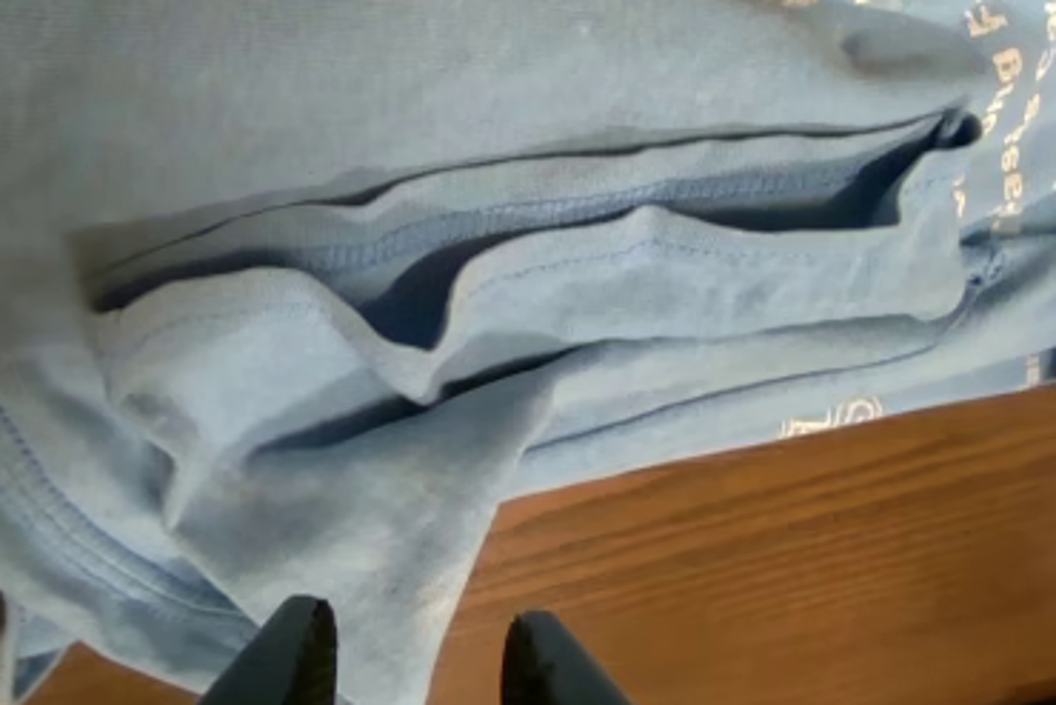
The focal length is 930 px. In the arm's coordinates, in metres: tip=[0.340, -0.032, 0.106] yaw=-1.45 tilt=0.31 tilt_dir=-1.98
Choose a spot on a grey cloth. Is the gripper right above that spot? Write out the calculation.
Grey cloth: at (312, 229)
Going straight down, the gripper lands at: (286, 213)
Error right in the picture ≈ 0.005 m
Error up in the picture ≈ -0.004 m
Picture right, in the arm's axes = (cos(yaw), sin(yaw)) = (cos(-1.45), sin(-1.45)) = (0.121, -0.993)
Picture up, in the arm's axes = (-sin(yaw), cos(yaw)) = (0.993, 0.121)
Move = error right * picture right + error up * picture up = 0.005 * (0.121, -0.993) + (-0.004) * (0.993, 0.121) = (-0.003, -0.005) m
Target = tip + move = (0.340, -0.032) + (-0.003, -0.005) = (0.337, -0.037) m
Distance to move = sqrt((-0.003)^2 + (-0.005)^2) = 0.006 m
Lined up (within 0.02 m)? 0.006 < 0.02, so yes
